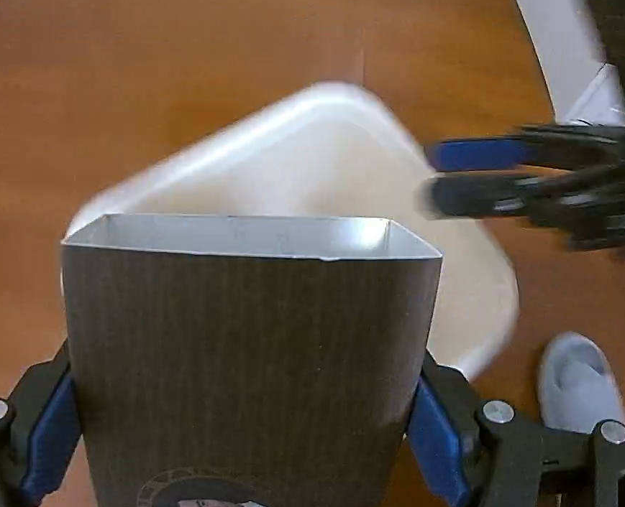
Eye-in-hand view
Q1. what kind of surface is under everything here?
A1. it looks like a smooth brown wooden floor.

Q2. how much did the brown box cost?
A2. can't tell from the photo.

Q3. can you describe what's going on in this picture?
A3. a gripper with blue pads is holding an open brown box with a pale inside, above a cream container with rounded corners on a brown floor. another blurry gripper reaches in from the right, and there's a light grey shoe near the bottom right.

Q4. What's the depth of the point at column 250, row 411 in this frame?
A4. about 8.8cm

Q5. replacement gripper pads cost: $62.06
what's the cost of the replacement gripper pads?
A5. $62.06

